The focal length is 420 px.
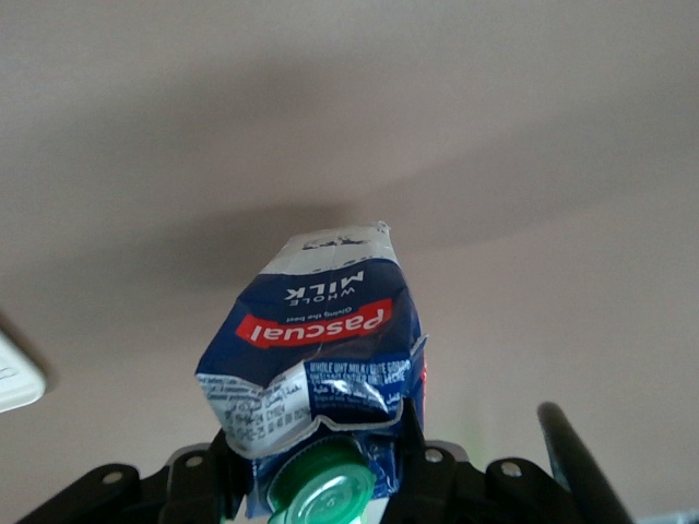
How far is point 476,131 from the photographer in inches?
14.12

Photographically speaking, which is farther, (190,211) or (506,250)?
(506,250)

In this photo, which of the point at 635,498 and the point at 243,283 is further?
the point at 635,498

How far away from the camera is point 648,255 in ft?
1.406

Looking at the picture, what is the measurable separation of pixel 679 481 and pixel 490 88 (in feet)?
2.236

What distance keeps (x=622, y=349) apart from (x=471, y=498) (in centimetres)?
48.8

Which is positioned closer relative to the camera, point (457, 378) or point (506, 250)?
point (506, 250)

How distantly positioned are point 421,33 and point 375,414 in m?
0.296

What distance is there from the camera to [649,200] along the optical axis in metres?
0.397

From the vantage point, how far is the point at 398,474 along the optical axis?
0.133 m

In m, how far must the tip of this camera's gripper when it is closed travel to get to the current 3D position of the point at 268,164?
0.258

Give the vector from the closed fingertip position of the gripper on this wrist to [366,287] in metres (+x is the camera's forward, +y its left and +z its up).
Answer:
(0.013, -0.017, 0.050)

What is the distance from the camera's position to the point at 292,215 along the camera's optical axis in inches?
15.45

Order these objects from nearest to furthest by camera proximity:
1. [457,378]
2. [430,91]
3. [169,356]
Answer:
[430,91]
[169,356]
[457,378]

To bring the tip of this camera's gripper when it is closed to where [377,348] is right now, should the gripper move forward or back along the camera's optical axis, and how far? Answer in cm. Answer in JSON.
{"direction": "back", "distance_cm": 3.4}

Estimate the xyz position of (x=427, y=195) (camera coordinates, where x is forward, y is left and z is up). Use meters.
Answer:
(0.387, -0.069, 0.062)

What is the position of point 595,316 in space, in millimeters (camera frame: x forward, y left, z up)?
(467, -271, -58)

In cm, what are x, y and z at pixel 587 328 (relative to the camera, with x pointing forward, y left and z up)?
(47.6, -26.6, -7.3)

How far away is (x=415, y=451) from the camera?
0.119 m

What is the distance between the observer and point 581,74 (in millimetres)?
338

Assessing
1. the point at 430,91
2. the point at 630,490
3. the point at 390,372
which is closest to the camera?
the point at 390,372

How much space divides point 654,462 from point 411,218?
0.554 m

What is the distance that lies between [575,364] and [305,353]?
1.555 ft

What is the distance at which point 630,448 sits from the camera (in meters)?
0.594

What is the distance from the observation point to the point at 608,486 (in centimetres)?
13.4

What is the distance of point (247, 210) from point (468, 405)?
365mm

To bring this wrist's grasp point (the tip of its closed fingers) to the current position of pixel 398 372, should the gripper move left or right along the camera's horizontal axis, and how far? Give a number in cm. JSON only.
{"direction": "right", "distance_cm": 2.4}
